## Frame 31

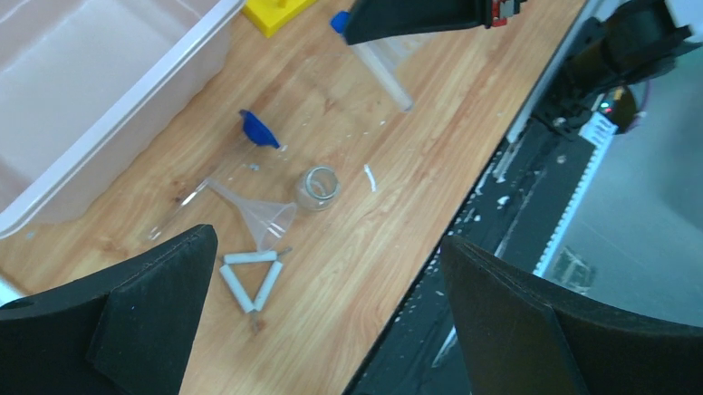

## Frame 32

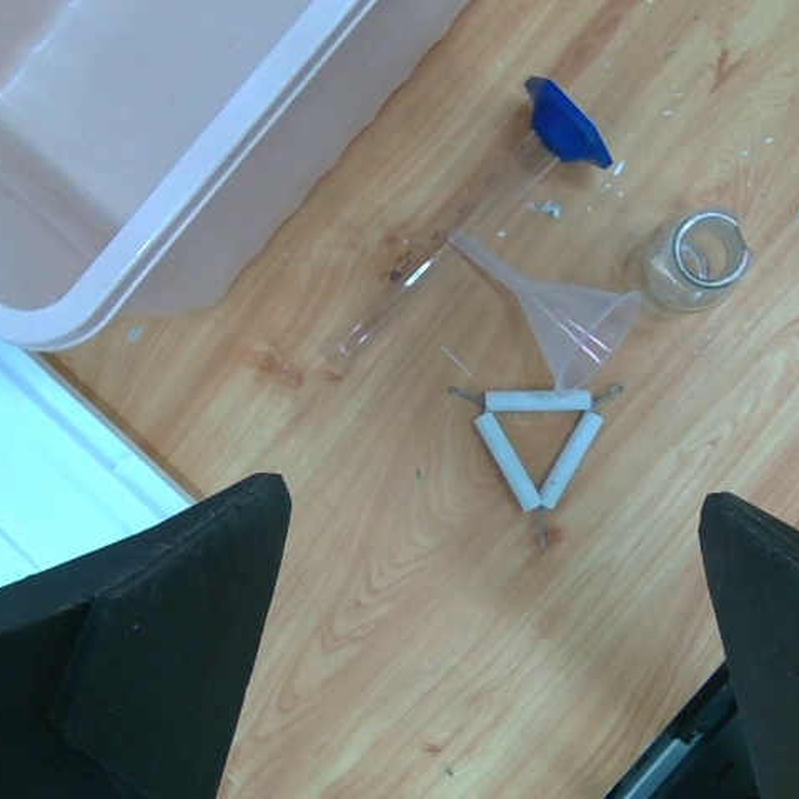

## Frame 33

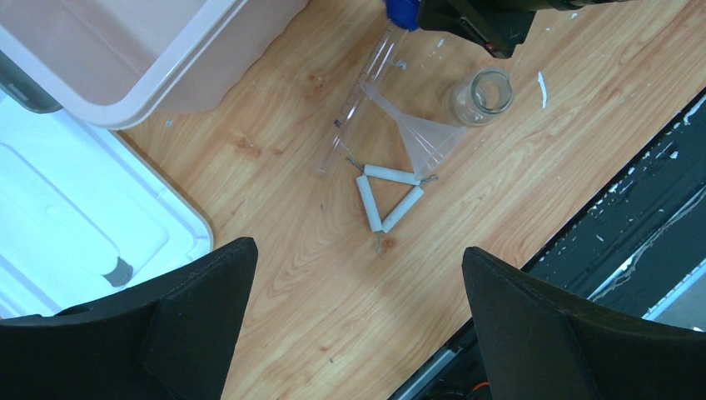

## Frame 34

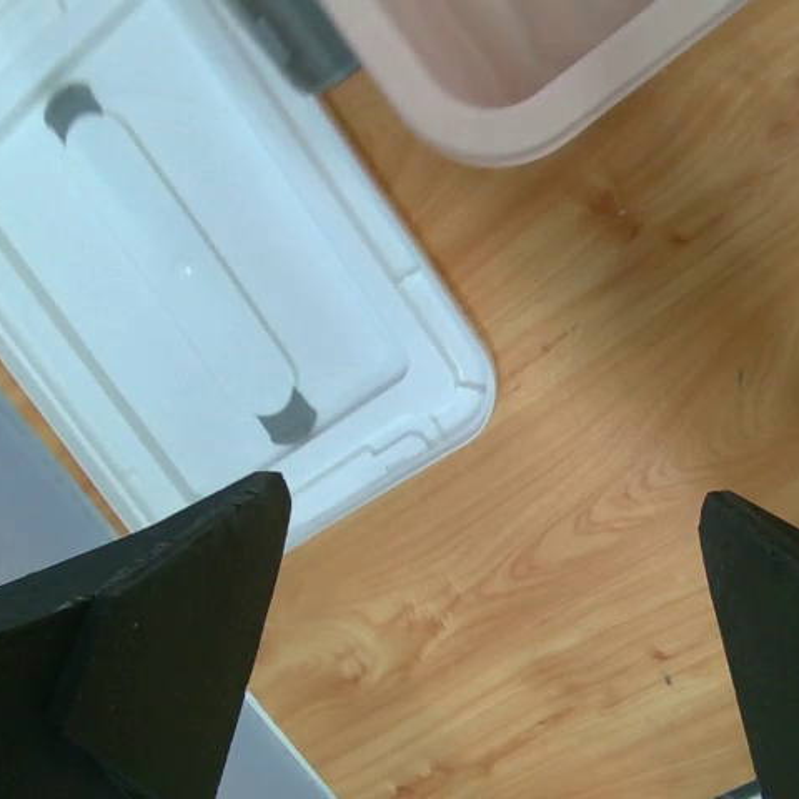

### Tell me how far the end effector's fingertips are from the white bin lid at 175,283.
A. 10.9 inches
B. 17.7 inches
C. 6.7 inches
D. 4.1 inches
A. 10.9 inches

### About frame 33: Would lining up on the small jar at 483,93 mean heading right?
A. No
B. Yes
B. Yes

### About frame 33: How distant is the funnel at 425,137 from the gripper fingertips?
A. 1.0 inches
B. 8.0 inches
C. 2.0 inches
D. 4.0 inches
B. 8.0 inches

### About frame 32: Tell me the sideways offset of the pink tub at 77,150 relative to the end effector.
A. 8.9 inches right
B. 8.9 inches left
B. 8.9 inches left

